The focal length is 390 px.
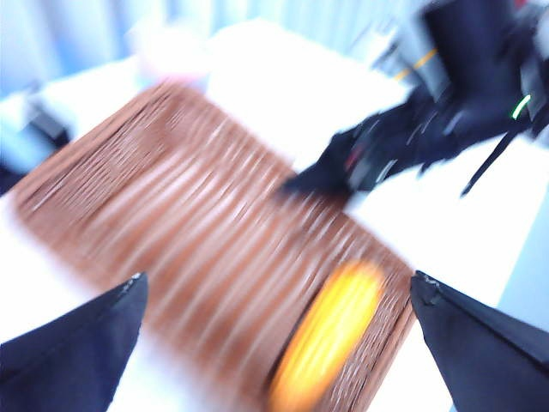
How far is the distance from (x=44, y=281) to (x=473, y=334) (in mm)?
438

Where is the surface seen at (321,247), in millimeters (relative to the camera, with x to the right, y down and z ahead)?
(44, 45, 423)

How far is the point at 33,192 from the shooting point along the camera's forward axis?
338mm

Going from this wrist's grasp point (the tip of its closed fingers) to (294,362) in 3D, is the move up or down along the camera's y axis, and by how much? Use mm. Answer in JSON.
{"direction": "down", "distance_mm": 102}

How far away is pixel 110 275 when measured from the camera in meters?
0.35

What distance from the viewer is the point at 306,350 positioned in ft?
1.06

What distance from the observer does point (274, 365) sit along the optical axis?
34.1 cm

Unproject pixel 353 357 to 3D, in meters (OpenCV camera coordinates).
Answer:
(0.065, 0.134, 0.347)

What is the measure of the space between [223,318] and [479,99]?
0.893 ft

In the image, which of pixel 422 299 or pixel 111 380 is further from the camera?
pixel 422 299

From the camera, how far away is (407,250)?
0.52m

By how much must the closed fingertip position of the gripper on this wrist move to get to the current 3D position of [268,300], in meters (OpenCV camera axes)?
(-0.012, 0.065, 0.244)

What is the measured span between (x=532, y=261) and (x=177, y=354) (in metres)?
0.59

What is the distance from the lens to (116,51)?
0.74 m

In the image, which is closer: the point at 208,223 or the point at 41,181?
the point at 41,181

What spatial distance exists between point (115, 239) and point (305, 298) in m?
0.19

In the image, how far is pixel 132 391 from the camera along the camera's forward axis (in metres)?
0.08

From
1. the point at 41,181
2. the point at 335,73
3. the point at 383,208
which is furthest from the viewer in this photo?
the point at 335,73

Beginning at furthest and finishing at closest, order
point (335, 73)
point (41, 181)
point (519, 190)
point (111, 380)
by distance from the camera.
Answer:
point (335, 73) → point (519, 190) → point (41, 181) → point (111, 380)

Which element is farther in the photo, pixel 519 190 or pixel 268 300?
pixel 519 190

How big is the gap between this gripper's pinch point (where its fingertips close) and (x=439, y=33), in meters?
0.20

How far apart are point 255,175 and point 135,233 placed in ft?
0.47

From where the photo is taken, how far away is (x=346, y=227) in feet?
1.35

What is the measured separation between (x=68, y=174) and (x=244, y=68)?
51.7 centimetres

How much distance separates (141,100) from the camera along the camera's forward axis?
40.7 centimetres

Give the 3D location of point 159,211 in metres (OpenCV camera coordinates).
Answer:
(-0.126, 0.005, 0.407)

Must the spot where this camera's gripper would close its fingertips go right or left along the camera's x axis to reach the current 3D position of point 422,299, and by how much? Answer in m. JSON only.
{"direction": "right", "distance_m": 0.040}
